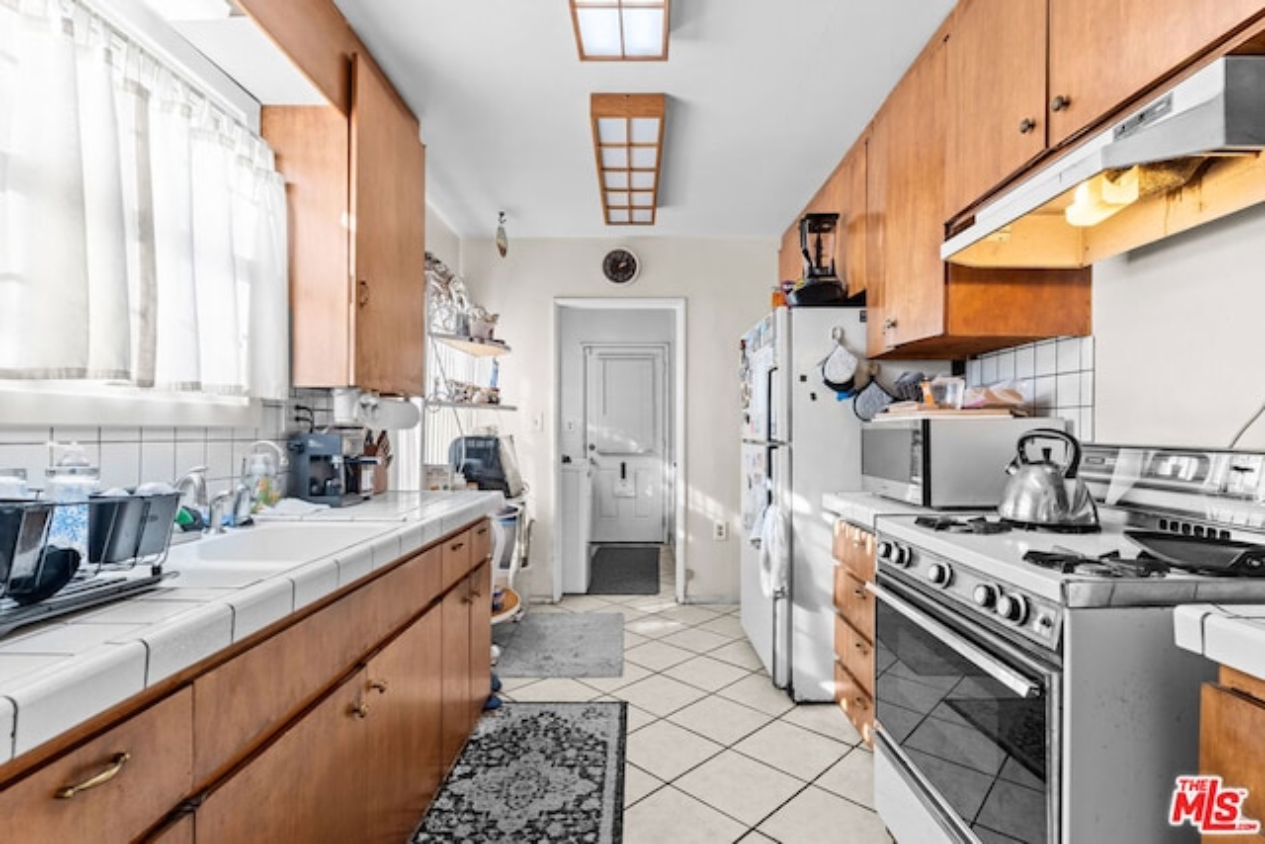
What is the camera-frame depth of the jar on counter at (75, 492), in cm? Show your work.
Opposite edges: (74, 442), (70, 547)
Physical size across the line of sight ≈ 19.0 cm
Size in the image = √((74 - 70)² + (547 - 442)²) = 105 px
Focal length ≈ 640 px
Depth = focal length × physical size / size in the image = 640 × 19.0 / 105 = 115.8 cm
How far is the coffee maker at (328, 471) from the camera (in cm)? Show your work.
Opposite edges: (286, 492), (370, 492)
Physical size across the line of sight ≈ 27.8 cm
Size in the image = 370 - 286 = 84 px
Depth = focal length × physical size / size in the image = 640 × 27.8 / 84 = 211.8 cm
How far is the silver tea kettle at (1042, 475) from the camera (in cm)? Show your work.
Opposite edges: (1048, 428), (1048, 528)
Physical size across the line of sight ≈ 24.0 cm
Size in the image = 528 - 428 = 100 px
Depth = focal length × physical size / size in the image = 640 × 24.0 / 100 = 153.6 cm
